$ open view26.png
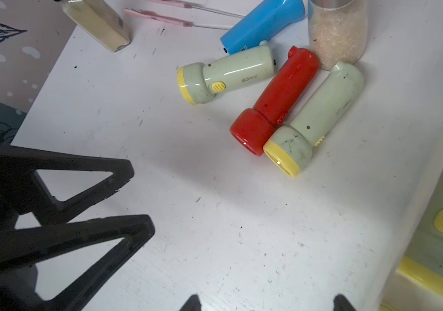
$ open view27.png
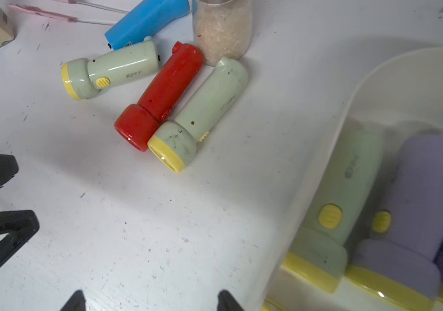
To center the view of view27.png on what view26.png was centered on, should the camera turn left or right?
left

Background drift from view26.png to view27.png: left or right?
left

